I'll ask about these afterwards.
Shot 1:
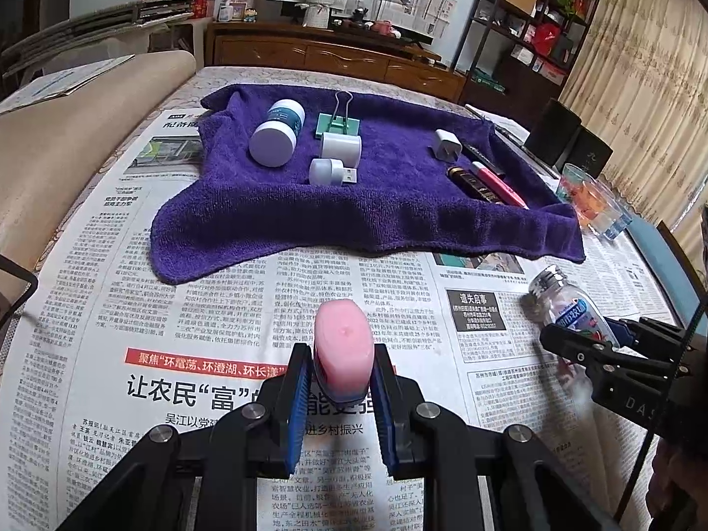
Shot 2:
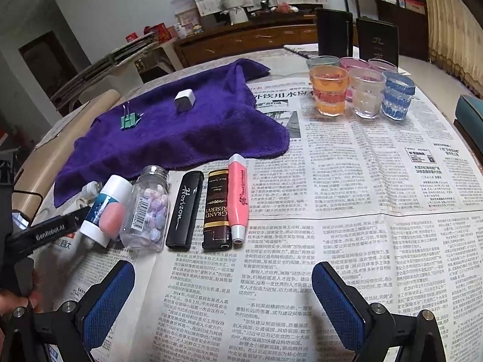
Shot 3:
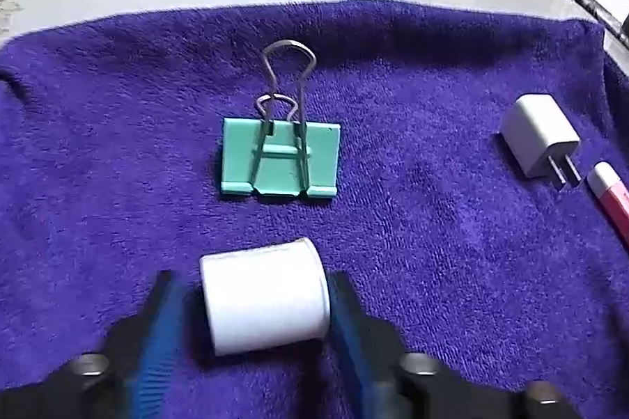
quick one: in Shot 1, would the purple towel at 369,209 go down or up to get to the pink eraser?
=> down
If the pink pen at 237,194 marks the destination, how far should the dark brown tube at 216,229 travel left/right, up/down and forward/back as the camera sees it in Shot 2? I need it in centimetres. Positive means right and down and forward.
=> [1.6, -2.7, 0.9]
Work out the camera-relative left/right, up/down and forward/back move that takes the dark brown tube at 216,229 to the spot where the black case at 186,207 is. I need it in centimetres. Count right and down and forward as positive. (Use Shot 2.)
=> [-2.7, -1.6, 2.2]
